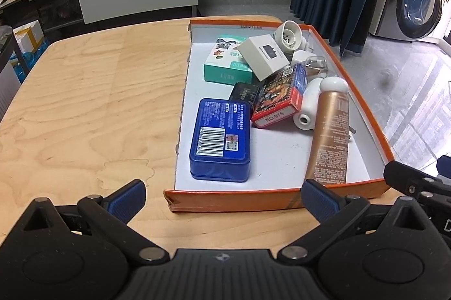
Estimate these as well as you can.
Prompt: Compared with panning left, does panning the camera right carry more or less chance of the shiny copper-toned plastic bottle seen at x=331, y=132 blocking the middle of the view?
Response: more

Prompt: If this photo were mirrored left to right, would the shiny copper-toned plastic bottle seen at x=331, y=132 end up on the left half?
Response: yes

